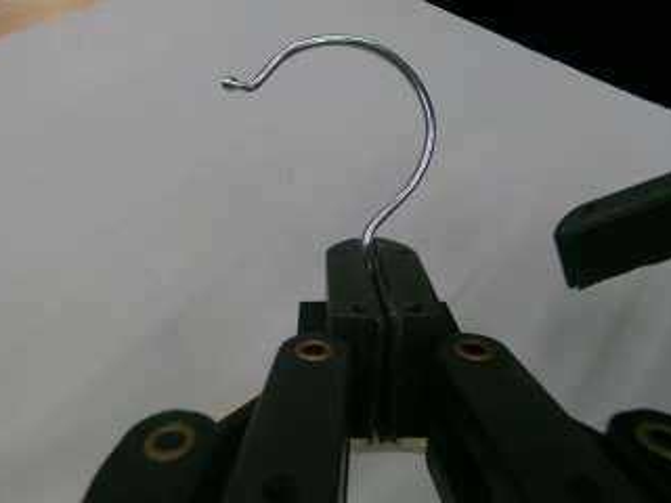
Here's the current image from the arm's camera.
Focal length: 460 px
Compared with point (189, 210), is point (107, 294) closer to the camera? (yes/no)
Yes.
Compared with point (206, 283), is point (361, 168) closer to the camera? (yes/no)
No.
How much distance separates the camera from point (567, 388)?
18.1 cm.
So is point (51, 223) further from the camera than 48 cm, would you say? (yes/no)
No.
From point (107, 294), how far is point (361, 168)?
13.8 cm.
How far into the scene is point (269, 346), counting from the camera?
18.2 cm.
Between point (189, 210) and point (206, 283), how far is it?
4.3 cm.
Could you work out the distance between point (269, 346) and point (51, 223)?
12.1 cm.
